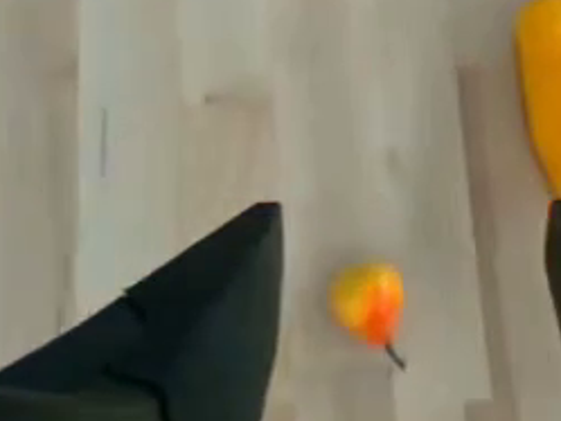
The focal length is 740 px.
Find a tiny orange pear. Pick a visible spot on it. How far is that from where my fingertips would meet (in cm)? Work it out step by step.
Where the fingertips would meet: at (435, 240), depth ~ 10.9 cm
Tiny orange pear: at (368, 305), depth ~ 30.2 cm
Ahead = object depth - fingertip depth = 30.2 - 10.9 = 19.3 cm
Right of the fingertips ~ -0.9 cm
Down from the fingertips ~ 5.9 cm
Straight-line distance = sqrt(ahead**2 + right**2 + down**2) = sqrt(19.3**2 + (-0.9)**2 + 5.9**2) = 20.2 cm
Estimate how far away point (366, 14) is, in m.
0.361
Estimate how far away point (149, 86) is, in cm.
34.0
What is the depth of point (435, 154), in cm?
34.9
